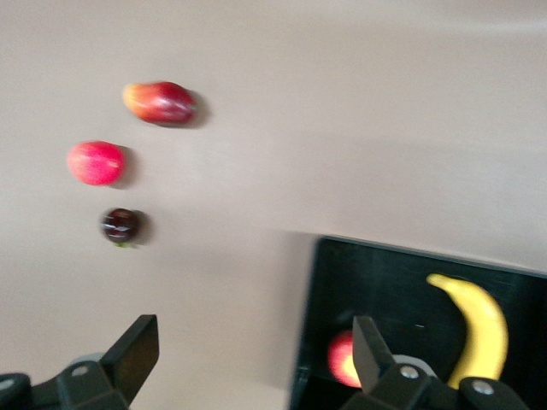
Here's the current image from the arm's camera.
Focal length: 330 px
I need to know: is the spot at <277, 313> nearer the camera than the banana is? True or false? false
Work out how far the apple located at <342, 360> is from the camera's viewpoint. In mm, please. Looks like 435mm.
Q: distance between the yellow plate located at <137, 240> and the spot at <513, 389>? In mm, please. I'd need a view that shows the yellow plate, and this one doesn't.
